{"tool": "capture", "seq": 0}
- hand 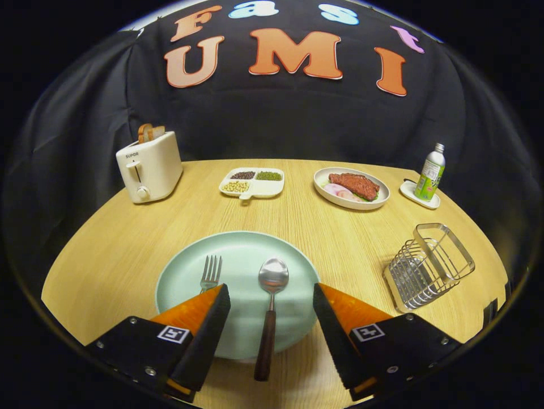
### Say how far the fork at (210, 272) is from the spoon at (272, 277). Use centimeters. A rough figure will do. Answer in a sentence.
The 3D distance between the fork at (210, 272) and the spoon at (272, 277) comes to 9 cm.

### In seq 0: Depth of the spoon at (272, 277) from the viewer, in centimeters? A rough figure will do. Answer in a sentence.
From the lens, the spoon at (272, 277) is about 22 cm away.

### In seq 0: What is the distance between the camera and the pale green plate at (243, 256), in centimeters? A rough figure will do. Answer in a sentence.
The pale green plate at (243, 256) lies at roughly 26 cm from the camera.

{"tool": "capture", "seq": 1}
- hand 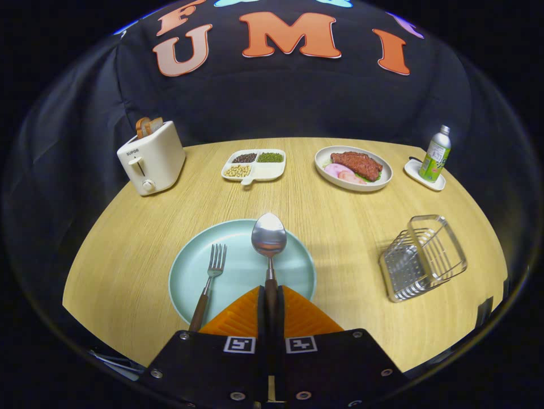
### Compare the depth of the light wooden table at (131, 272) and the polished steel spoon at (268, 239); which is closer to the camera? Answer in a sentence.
Between the light wooden table at (131, 272) and the polished steel spoon at (268, 239), the one more in the foreground is the polished steel spoon.

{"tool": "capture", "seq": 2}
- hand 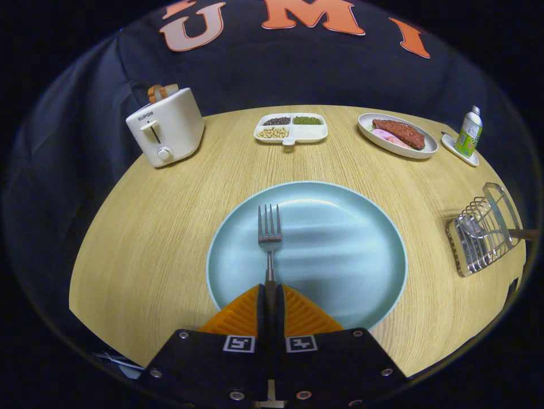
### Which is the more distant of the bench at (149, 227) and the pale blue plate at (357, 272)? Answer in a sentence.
Measured from the camera, the farther of the bench at (149, 227) and the pale blue plate at (357, 272) is the bench.

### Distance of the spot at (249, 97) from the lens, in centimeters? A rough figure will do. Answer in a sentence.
Along the camera's viewing axis, the spot at (249, 97) is 58 cm out.

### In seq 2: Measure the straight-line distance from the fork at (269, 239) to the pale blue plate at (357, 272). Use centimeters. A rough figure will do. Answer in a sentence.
The real-world distance between the fork at (269, 239) and the pale blue plate at (357, 272) is approximately 10 cm.

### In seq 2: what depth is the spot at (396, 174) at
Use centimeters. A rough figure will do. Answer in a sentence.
The spot at (396, 174) lies at roughly 26 cm from the camera.

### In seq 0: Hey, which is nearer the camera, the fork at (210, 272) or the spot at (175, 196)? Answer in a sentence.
In the depth comparison of the fork at (210, 272) and the spot at (175, 196), the closer one is the fork at (210, 272).

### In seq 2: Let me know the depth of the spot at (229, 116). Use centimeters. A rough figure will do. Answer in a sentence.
The camera sees the spot at (229, 116) at a depth of 54 cm.

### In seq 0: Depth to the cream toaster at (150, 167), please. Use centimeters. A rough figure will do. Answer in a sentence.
The cream toaster at (150, 167) lies at roughly 36 cm from the camera.

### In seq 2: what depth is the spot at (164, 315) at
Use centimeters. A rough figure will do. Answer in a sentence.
From the lens, the spot at (164, 315) is about 16 cm away.

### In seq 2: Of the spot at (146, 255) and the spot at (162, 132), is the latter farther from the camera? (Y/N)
Y

